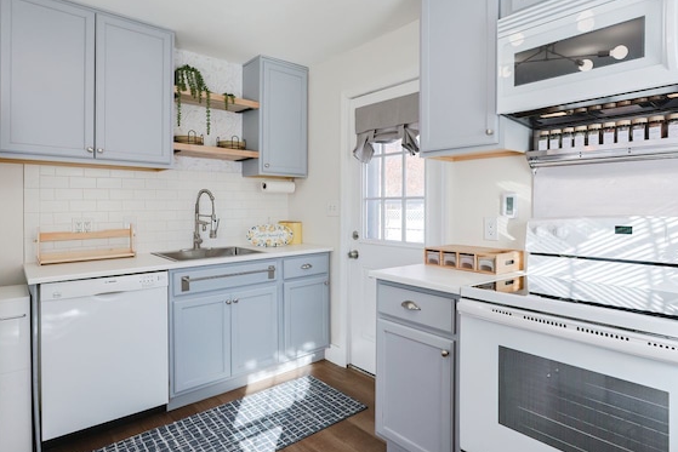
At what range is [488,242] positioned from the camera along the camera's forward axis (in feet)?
7.46

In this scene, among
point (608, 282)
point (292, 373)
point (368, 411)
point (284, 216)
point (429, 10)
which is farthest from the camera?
point (284, 216)

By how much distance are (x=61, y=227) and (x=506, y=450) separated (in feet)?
9.19

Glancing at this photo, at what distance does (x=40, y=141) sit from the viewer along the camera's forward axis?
2.22 metres

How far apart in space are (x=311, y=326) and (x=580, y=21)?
2.59 meters

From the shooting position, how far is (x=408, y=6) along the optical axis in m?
2.43

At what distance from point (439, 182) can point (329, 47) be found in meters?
1.43

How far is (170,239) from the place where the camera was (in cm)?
307

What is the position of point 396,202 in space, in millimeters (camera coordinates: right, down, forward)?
(407, -168, 2885)

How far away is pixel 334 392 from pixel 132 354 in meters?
1.33

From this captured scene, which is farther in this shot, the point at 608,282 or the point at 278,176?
the point at 278,176

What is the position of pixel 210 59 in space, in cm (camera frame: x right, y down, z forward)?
(-107, -138, 322)

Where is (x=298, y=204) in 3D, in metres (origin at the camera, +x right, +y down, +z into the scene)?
(-0.37, -0.20, 3.67)

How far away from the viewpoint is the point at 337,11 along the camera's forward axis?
8.21 ft

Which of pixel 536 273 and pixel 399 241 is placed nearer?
pixel 536 273

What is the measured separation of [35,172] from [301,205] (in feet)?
6.51

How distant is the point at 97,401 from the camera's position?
2.18 metres

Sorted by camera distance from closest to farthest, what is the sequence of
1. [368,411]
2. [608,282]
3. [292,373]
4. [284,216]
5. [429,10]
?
[608,282] → [429,10] → [368,411] → [292,373] → [284,216]

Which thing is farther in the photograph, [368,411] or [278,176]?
[278,176]

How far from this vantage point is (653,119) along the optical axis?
1.63m

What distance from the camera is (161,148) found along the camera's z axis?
2687 mm

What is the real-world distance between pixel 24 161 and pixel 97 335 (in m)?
1.19

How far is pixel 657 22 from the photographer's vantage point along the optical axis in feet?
4.68
